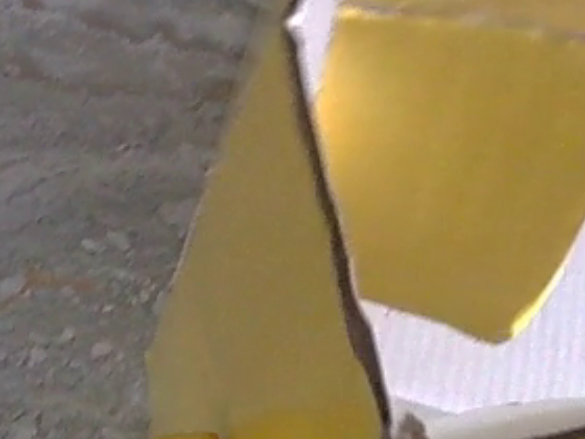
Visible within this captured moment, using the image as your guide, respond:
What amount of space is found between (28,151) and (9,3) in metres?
0.038

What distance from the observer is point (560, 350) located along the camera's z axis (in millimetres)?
209

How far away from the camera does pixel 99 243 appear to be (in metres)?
0.183

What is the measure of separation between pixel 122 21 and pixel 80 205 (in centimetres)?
4.9

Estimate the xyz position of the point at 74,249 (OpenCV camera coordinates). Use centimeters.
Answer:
(-4.7, 0.6, 18.1)

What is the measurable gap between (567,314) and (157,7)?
132mm

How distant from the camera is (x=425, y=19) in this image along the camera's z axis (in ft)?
0.290

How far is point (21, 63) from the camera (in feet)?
0.626

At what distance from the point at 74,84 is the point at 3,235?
0.129 ft

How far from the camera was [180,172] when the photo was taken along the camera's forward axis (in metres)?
0.194

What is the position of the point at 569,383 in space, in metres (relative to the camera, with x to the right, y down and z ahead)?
(0.070, 0.041, 0.207)

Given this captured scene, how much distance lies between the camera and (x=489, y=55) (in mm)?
89

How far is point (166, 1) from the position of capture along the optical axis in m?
0.207

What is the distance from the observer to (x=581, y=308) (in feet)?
0.705

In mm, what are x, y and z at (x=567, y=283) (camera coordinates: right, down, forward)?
(73, 17, 216)

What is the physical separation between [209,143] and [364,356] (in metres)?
0.134

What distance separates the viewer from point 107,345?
0.581ft

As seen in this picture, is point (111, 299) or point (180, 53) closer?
point (111, 299)

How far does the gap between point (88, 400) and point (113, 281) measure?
0.025 metres
